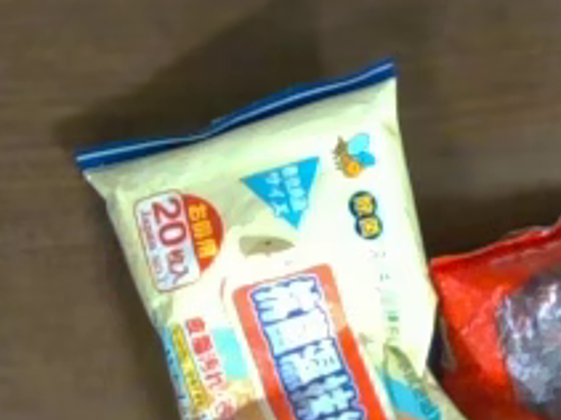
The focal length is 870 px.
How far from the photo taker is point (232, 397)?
0.365m

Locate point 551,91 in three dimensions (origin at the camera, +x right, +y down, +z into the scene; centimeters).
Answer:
(13.5, -5.9, 41.7)

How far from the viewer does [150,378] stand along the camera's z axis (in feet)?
1.290

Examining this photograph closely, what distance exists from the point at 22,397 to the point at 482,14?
10.66 inches

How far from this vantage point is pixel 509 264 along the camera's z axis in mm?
378

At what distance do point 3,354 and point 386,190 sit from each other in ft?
0.576

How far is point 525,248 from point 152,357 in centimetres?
17.1

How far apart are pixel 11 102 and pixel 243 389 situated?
0.157 metres

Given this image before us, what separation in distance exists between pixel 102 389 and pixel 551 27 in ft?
0.887

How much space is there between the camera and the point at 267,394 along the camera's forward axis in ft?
1.201

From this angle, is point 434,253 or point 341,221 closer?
point 341,221

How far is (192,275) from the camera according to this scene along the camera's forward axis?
359 mm

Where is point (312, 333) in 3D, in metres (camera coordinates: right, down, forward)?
(0.014, 0.050, 0.368)

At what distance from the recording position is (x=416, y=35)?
15.99 inches

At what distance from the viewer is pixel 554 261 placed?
0.384 m

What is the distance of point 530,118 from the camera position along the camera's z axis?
416 mm

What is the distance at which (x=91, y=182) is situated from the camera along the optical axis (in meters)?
0.367

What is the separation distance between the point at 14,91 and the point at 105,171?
5.7cm

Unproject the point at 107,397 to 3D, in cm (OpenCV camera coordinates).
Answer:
(-7.3, 7.9, 39.1)
